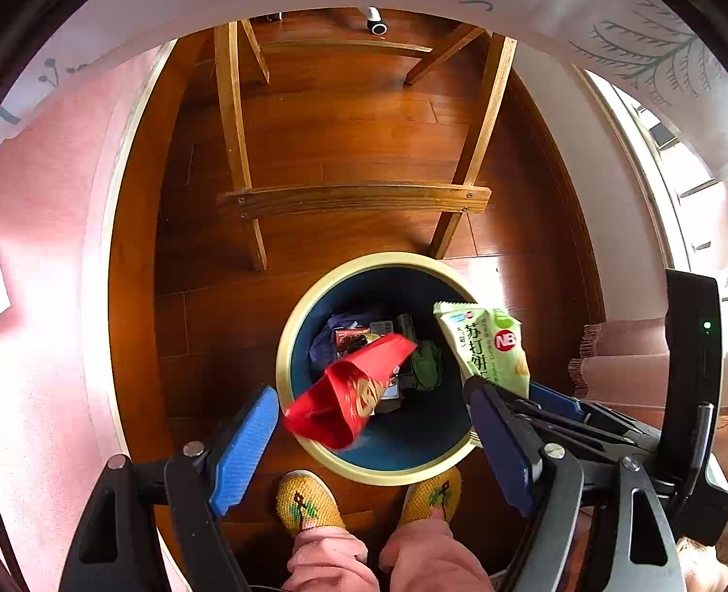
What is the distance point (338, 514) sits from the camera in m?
0.443

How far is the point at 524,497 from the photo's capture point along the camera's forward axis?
5.7cm

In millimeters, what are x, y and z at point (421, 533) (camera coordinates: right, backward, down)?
(97, -379, 405)

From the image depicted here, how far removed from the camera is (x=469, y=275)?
580 mm

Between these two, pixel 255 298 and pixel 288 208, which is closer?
pixel 288 208

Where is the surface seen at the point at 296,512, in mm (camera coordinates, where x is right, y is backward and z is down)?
(-124, -414, 381)

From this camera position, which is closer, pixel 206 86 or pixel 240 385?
pixel 240 385

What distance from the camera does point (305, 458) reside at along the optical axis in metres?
0.479

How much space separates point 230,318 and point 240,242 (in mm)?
143

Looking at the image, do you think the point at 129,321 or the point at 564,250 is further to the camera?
the point at 564,250

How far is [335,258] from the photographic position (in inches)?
21.39

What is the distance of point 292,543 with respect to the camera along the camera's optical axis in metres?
0.440

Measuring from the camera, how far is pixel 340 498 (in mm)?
475

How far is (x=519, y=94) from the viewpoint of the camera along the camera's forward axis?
0.692 meters

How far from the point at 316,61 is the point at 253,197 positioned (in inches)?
22.95

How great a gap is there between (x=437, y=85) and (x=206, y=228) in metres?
0.723

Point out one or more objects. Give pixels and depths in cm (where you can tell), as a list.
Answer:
- brown wooden floor (324, 130): 59.4 cm
- trash bin (295, 318): 27.1 cm
- blurred red packet (350, 390)

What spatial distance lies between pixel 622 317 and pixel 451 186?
49.9 cm
